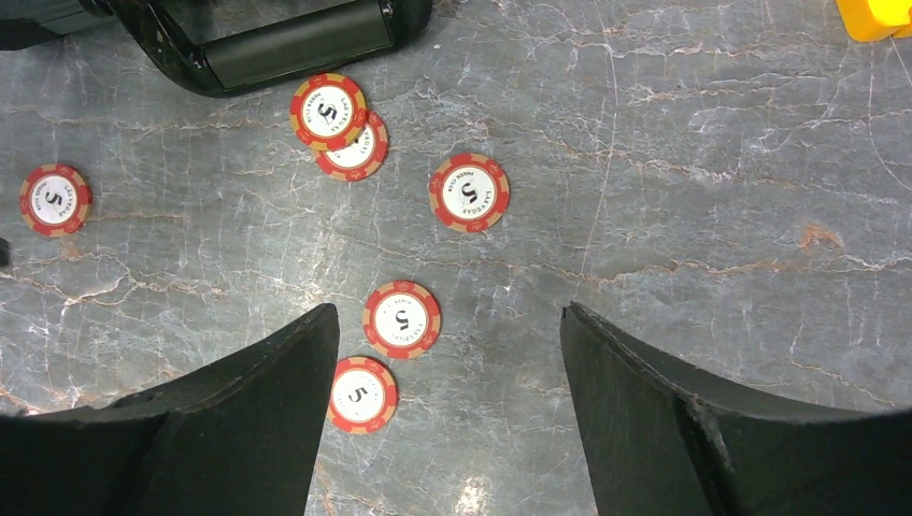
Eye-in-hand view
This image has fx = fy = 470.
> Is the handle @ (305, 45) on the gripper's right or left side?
Easy: left.
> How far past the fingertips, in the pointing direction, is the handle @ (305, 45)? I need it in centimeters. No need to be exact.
14 cm ahead.
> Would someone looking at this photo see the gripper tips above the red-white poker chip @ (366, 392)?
Yep.
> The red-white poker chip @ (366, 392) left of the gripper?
Yep.
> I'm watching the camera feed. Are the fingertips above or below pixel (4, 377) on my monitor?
The fingertips appear above pixel (4, 377) in the picture.
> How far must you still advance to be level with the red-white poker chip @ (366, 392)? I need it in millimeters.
That'd be 15 mm.
